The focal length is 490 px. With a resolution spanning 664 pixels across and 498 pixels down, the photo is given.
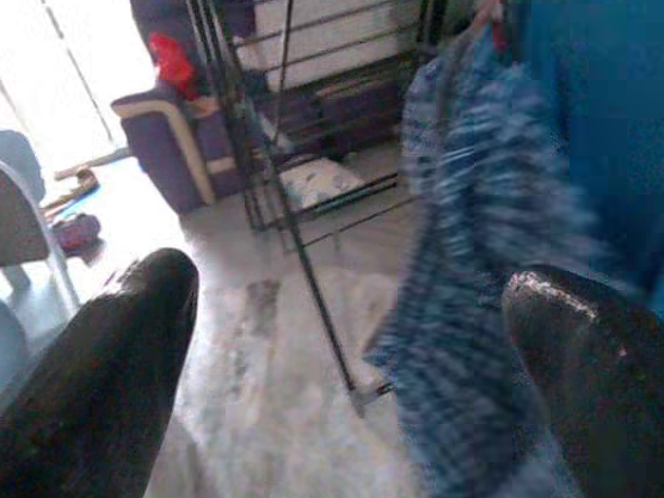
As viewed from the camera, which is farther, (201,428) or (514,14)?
(201,428)

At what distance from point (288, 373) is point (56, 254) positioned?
1.941 ft

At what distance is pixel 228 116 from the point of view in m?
1.16

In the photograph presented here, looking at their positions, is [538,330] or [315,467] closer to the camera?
[538,330]

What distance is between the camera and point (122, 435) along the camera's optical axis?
6.5 cm

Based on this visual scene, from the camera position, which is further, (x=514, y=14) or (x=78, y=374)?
(x=514, y=14)

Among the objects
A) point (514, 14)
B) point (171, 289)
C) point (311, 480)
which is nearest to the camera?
point (171, 289)

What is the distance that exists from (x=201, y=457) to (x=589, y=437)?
1.02 metres

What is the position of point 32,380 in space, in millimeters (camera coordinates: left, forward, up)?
(37, 60, -16)

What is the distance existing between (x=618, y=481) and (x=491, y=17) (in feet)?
1.12

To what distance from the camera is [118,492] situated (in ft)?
0.21

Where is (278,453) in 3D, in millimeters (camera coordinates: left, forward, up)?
(103, 943, -399)

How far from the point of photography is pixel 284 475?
905mm

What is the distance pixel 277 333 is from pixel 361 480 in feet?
1.44

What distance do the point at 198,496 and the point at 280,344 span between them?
38.0cm

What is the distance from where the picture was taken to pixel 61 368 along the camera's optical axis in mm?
61

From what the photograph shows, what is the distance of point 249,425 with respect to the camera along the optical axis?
100.6 centimetres

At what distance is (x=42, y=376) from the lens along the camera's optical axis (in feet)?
0.20

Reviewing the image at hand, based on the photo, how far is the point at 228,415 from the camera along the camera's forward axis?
3.403 feet

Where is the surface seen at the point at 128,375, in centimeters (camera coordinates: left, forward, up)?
(2.8, 6.6, -1.7)

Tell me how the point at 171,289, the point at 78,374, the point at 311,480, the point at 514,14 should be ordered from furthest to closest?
the point at 311,480, the point at 514,14, the point at 171,289, the point at 78,374

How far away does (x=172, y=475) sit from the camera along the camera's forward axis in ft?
3.10

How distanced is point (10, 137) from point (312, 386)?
872 millimetres
